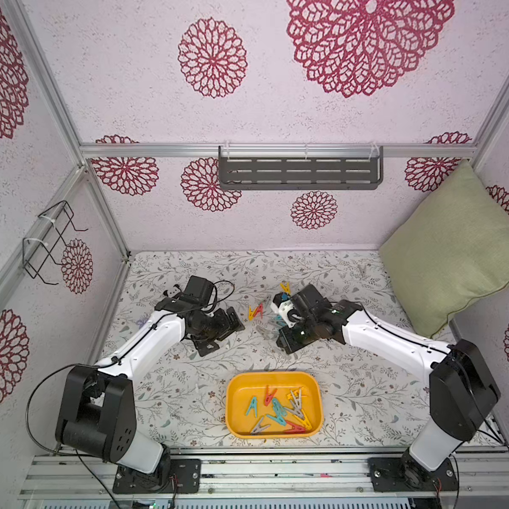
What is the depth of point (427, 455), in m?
0.619
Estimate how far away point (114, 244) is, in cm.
121.1
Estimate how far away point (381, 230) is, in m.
1.218
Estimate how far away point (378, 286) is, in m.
1.144
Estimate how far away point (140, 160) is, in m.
0.986
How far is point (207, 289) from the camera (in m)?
0.728
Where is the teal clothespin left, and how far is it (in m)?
(253, 404), 0.854 m
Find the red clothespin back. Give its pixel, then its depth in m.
(270, 395), 0.873 m
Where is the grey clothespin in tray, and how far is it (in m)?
(256, 429), 0.816 m
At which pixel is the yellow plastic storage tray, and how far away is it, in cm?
(259, 405), 86.1 cm
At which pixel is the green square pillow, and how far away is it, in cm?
(460, 245), 87.3 cm
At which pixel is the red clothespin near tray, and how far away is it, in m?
(295, 429), 0.818 m
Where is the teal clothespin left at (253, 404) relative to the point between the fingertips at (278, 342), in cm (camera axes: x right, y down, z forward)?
-6.7, 16.4, -0.9
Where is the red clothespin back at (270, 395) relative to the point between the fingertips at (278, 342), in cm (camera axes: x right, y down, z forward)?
-2.2, 14.8, 1.0
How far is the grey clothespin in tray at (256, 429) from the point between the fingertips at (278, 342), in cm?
22.7
